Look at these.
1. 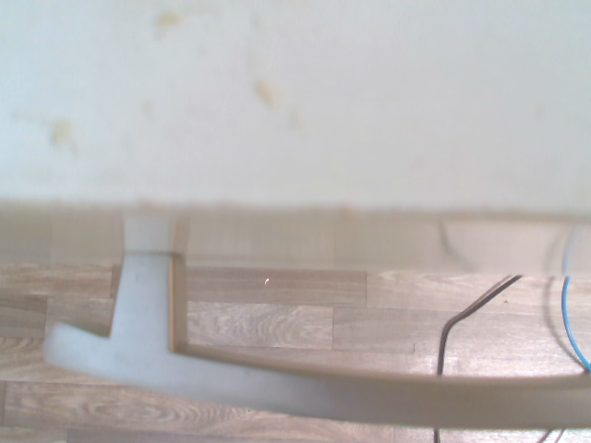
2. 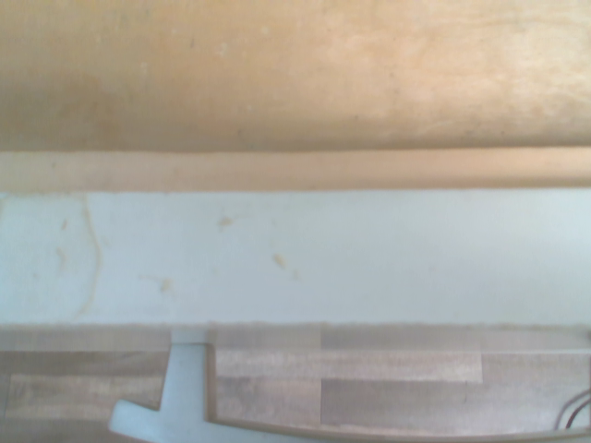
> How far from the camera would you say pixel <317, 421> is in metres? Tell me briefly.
It's roughly 0.866 m from the lens.
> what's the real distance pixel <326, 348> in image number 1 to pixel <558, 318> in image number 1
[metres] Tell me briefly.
I'd say 0.354 m.
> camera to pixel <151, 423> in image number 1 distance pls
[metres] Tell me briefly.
0.859 m or so.
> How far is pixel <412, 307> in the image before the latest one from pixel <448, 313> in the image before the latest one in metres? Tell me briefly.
Close to 0.055 m.
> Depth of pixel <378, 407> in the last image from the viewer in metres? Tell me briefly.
Roughly 0.867 m from the viewpoint.
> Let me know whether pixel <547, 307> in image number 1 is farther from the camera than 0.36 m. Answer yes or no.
yes
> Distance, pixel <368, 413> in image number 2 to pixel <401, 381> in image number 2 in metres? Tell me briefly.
Looks like 0.069 m.
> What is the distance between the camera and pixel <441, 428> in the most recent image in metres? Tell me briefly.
Looks like 0.857 m.
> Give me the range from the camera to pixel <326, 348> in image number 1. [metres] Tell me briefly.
Close to 0.862 m.
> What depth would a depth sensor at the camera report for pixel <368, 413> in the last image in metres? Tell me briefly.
About 0.866 m.
